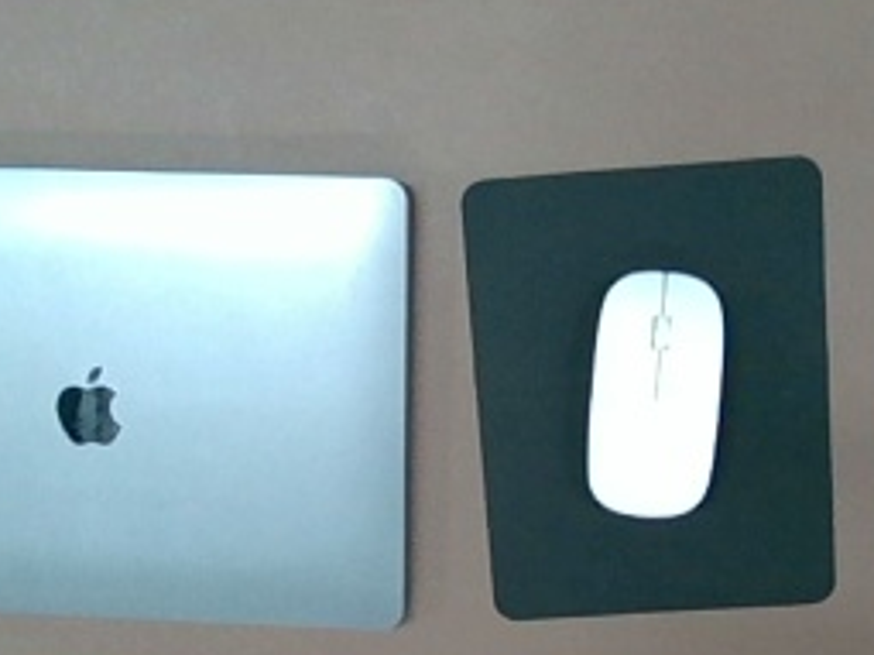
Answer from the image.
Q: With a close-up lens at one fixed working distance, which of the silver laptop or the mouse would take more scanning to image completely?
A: the silver laptop
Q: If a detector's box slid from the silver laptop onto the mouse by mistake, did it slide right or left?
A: right
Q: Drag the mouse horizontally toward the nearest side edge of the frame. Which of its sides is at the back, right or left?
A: left
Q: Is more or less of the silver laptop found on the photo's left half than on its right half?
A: more
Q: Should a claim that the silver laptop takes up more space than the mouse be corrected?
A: no
